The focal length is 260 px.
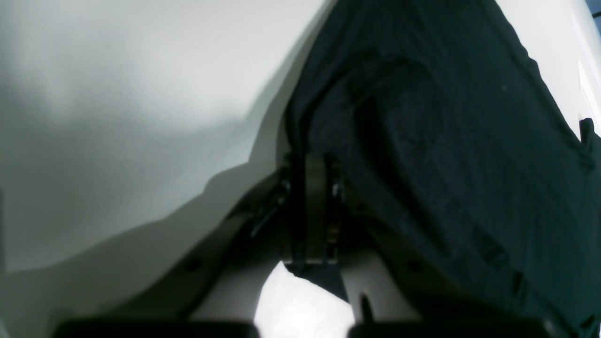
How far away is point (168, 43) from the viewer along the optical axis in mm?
115

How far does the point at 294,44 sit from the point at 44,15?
4.24 inches

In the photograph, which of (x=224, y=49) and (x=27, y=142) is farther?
(x=224, y=49)

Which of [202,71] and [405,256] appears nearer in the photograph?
[405,256]

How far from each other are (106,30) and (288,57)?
8.3 centimetres

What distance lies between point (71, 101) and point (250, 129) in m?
0.070

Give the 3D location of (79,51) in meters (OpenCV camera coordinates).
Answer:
(-0.090, -0.048, 0.099)

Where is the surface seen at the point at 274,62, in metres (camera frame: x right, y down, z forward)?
(-0.017, -0.060, 0.139)

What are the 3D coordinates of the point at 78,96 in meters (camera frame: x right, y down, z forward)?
(-0.088, -0.029, 0.098)

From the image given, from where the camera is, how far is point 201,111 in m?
0.119

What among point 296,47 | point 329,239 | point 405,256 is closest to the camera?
point 405,256

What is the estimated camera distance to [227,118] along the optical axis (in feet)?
0.406

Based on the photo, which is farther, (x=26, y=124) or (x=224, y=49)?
(x=224, y=49)

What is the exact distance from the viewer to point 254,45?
135 mm

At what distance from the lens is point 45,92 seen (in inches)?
3.66

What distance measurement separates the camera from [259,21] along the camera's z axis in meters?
0.138

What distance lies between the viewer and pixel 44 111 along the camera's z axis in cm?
9.2

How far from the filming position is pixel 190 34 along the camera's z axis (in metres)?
0.120

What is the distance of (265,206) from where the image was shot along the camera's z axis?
86 millimetres

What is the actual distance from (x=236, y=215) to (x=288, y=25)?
11.9 cm

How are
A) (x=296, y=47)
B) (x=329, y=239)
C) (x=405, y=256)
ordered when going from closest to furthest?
(x=405, y=256)
(x=329, y=239)
(x=296, y=47)

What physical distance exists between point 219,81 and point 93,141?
0.058m
